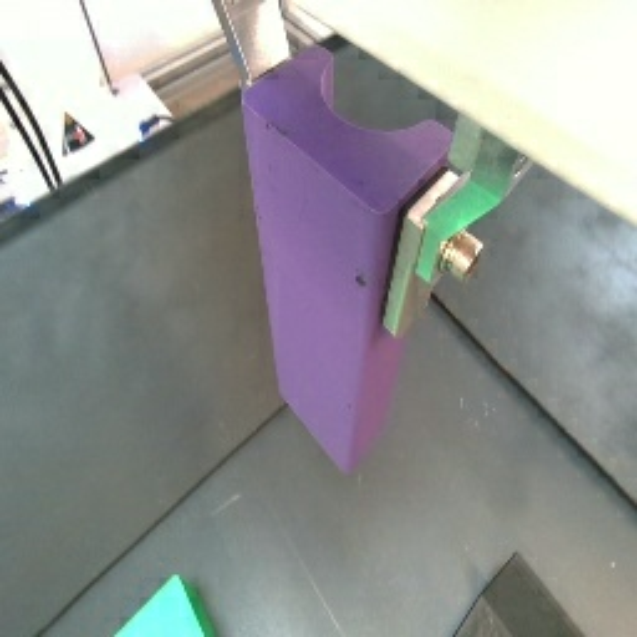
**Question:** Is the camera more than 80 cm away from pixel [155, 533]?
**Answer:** No.

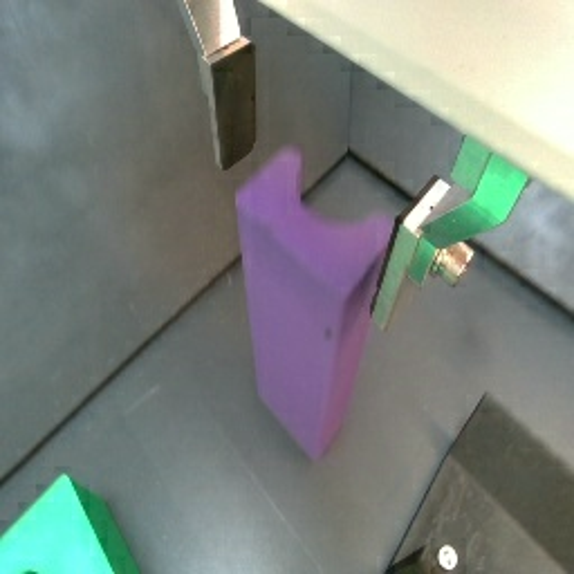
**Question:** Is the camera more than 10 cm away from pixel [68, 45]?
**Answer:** Yes.

